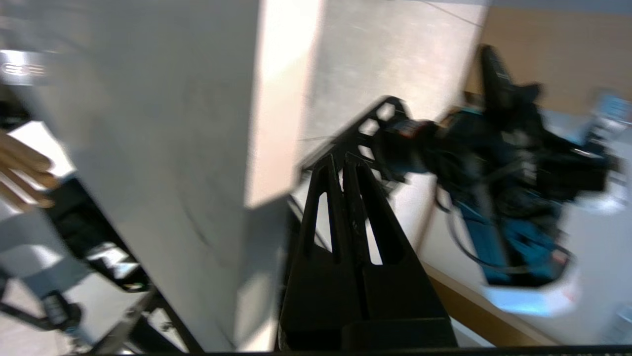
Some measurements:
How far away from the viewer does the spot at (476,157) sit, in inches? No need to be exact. It's 15 inches away.
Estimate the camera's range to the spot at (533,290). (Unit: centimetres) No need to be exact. Close to 45 centimetres.
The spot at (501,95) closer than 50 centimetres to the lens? yes
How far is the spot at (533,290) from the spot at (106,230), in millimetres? Straight line: 736 millimetres.
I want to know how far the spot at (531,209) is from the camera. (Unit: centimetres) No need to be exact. The depth is 38 centimetres.
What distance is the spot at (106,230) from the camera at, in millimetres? Roughly 619 millimetres.
